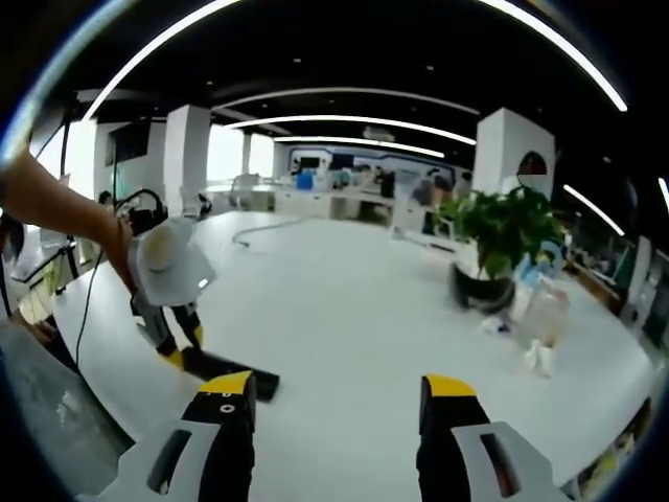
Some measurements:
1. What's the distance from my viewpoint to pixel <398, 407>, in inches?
8.8in
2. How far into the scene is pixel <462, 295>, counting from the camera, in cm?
42.7cm
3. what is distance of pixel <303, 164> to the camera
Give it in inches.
197.0in
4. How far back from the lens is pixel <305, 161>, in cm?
498.6cm
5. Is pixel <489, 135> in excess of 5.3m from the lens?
no
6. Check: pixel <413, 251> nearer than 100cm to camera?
yes
